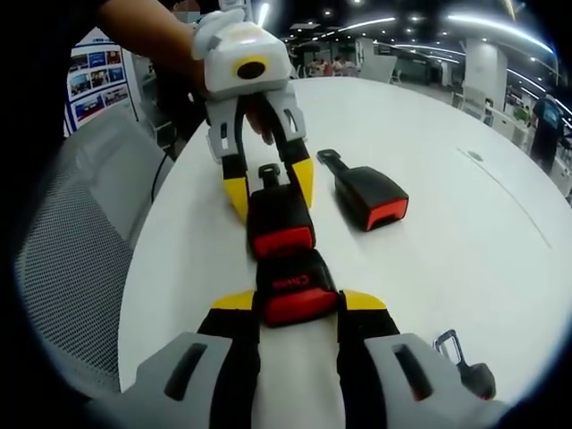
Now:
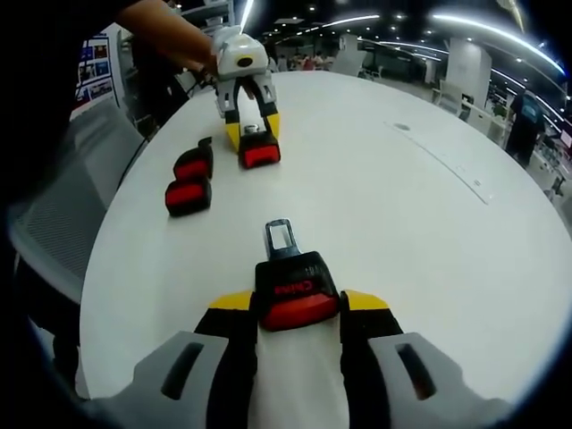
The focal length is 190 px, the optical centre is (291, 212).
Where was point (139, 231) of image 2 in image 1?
hidden
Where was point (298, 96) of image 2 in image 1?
[352, 108]
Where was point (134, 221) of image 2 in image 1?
[183, 309]
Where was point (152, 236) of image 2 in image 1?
hidden
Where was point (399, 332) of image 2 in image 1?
on the gripper
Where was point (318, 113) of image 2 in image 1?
[391, 132]
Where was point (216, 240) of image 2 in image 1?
hidden
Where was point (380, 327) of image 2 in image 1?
on the gripper
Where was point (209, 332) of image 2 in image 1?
on the gripper
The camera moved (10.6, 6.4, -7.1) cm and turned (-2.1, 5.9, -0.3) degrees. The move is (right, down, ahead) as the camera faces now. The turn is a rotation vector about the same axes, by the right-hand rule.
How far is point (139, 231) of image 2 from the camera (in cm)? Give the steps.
Match in image 1: hidden, so can't triangulate
Depth ≈ 17.4 cm
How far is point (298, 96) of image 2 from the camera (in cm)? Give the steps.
Match in image 1: (352, 108)
Lens distortion: too large to triangulate
Depth ≈ 53.6 cm
